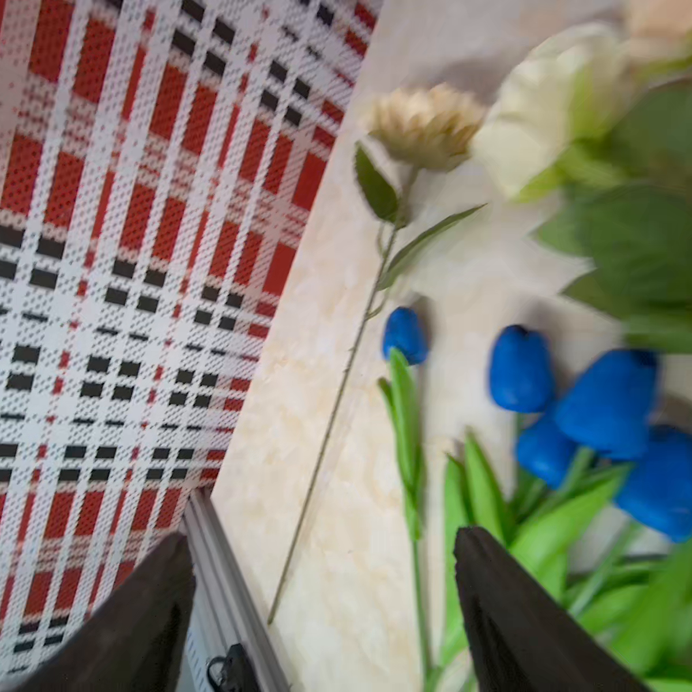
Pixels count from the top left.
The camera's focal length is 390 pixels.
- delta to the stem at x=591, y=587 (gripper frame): Right 12.3 cm / down 8.6 cm / forward 5.0 cm
